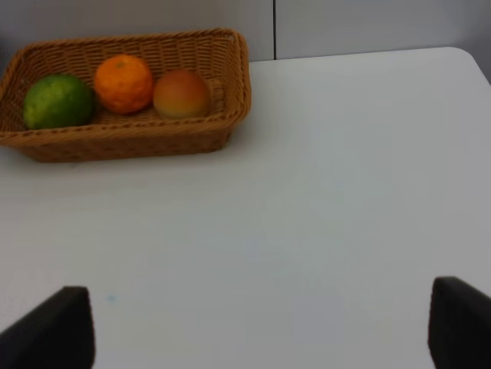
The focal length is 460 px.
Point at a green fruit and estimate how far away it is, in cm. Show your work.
Location: (57, 101)
Endpoints: (24, 104), (95, 98)
Apparent size = √((95 − 24)² + (104 − 98)²) = 71 px
Real size ≈ 8.1 cm
Depth = focal length × real size ÷ apparent size = 460 × 8.1 ÷ 71 = 52.5 cm
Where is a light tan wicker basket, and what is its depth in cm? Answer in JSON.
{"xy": [123, 138], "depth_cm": 49.5}
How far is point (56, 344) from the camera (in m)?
0.100
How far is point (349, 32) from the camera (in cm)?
65.3
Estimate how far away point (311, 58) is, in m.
0.680
